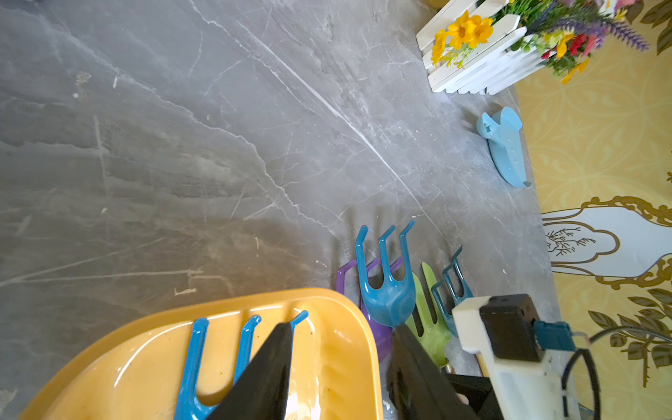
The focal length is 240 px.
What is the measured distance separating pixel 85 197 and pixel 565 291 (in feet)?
2.491

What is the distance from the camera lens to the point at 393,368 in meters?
0.092

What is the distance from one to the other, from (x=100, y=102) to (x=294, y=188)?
14.4cm

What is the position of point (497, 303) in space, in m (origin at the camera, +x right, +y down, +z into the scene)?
(0.112, 0.066, 0.164)

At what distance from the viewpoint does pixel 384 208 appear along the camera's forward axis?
0.270 metres

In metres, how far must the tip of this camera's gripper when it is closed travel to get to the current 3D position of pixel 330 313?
0.080

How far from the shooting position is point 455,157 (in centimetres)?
36.3

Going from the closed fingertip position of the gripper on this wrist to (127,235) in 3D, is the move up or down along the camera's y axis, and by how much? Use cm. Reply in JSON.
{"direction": "up", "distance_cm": 3.1}

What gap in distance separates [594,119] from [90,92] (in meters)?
0.756

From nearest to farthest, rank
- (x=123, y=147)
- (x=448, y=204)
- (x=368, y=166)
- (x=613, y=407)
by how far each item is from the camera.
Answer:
(x=123, y=147), (x=368, y=166), (x=448, y=204), (x=613, y=407)

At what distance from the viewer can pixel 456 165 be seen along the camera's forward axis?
36.1 centimetres

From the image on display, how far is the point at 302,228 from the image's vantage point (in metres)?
0.215

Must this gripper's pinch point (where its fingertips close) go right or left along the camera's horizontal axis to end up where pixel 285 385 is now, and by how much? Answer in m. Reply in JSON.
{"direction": "left", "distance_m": 0.019}

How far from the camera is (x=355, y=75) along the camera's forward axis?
0.930 feet

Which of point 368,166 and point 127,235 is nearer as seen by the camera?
point 127,235

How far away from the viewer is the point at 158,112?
0.174 m

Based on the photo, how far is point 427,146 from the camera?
0.332m

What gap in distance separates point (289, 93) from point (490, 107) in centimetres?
41.4

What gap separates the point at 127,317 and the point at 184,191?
0.270ft

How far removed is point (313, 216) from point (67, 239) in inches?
6.37

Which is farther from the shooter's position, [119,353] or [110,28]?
[110,28]

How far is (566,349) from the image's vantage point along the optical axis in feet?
0.470

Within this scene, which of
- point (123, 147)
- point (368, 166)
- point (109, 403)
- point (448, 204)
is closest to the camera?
point (109, 403)

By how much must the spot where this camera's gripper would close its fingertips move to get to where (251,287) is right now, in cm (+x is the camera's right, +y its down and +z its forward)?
(-6.8, 1.2, 9.0)

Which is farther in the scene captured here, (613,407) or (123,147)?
(613,407)

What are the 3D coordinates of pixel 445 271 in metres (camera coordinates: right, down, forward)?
(0.140, 0.082, 0.303)

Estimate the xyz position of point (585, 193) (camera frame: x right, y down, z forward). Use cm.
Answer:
(50.8, -1.9, 48.0)
